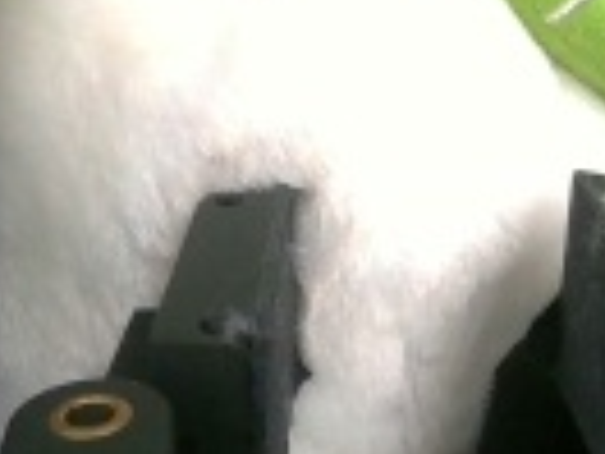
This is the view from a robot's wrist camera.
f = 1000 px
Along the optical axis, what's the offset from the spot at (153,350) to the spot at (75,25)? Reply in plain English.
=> 3.9 centimeters behind.
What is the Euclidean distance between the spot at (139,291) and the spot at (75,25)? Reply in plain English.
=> Just about 3.1 centimeters.
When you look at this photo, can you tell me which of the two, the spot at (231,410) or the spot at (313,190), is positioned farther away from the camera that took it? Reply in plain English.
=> The more distant is the spot at (313,190).
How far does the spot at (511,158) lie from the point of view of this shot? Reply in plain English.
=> Roughly 11.6 centimeters.
